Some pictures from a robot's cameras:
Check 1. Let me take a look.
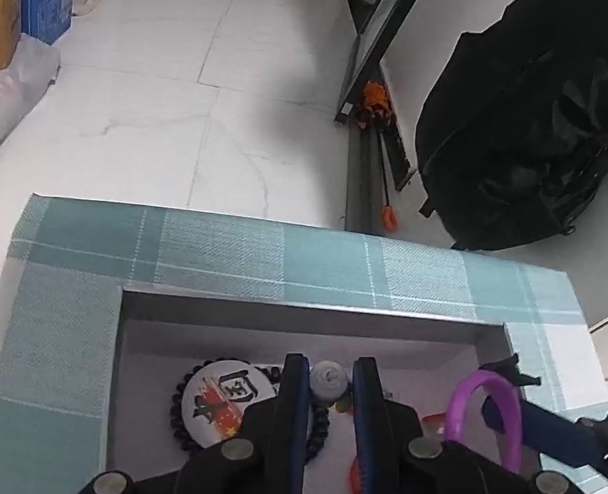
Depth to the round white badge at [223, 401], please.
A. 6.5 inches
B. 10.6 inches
A.
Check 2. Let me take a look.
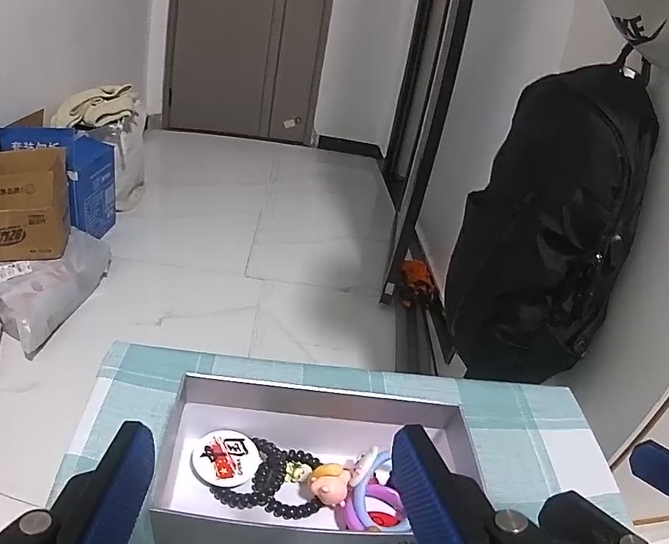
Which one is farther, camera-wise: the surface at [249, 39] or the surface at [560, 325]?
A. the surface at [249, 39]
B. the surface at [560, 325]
A.
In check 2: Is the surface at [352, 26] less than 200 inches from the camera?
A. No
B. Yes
B.
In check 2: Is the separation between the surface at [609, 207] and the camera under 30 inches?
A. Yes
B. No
A.
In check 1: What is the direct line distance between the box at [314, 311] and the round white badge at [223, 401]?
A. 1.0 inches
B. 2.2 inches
B.
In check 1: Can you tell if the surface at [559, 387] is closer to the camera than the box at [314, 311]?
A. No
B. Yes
A.
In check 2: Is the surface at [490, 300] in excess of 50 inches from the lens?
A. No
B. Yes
A.
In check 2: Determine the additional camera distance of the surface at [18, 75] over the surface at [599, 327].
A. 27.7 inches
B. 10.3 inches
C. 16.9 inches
C.
